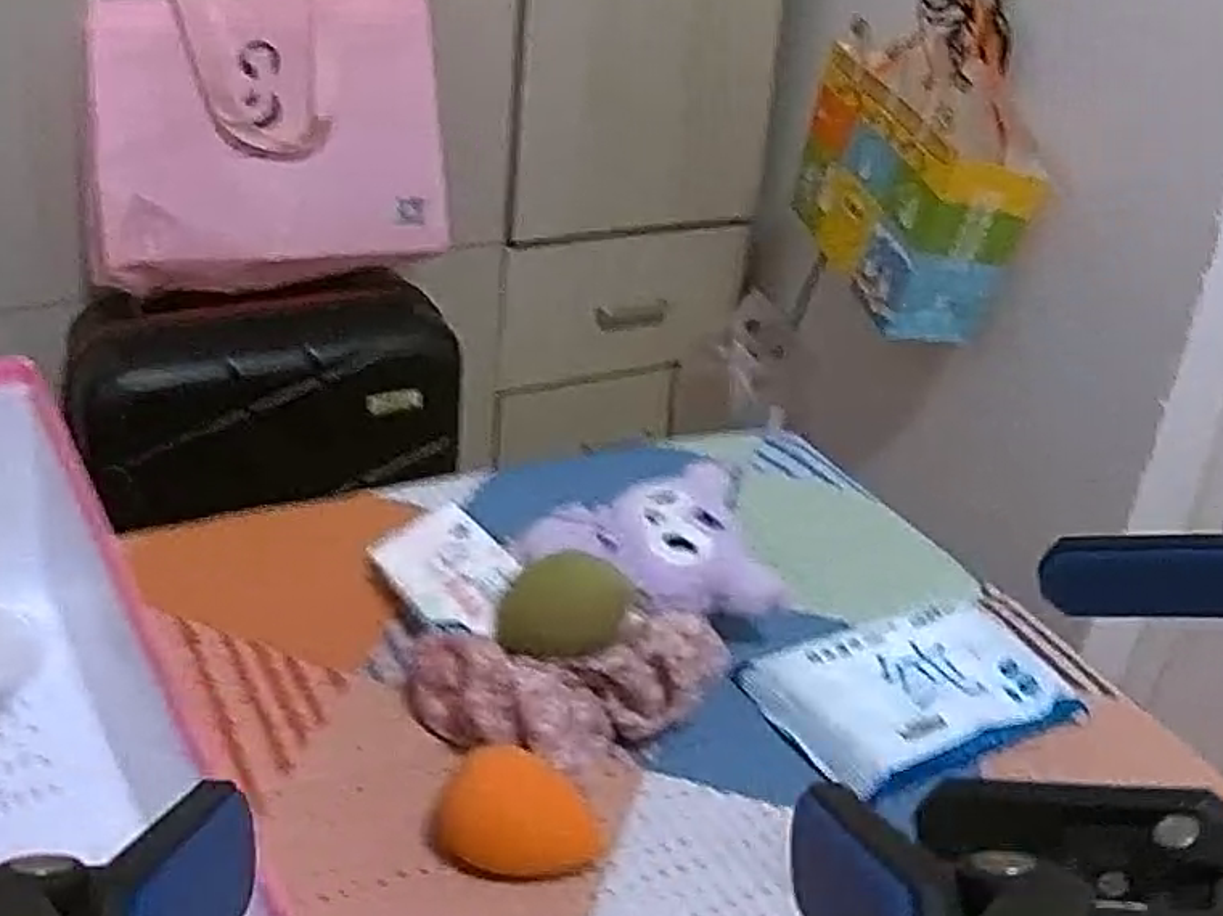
camera frame: the location of the olive-green ball at x=564, y=609 relative to the orange teardrop sponge at x=511, y=820, as left/right, up/down, forward/back distances? In inches, please. Count right and down and forward as positive. Answer: (0.7, -2.4, 2.2)
Compared to the purple plush toy at x=672, y=537, which way vertically is the orange teardrop sponge at x=511, y=820 in the image, down or up? Answer: down
The gripper's maximum opening is 1.2 in. Is the olive-green ball at x=564, y=609 too wide to go between the fingers? Answer: Yes
Would the gripper, opening to 0.9 in, be wide enough for the orange teardrop sponge at x=511, y=820? Answer: No
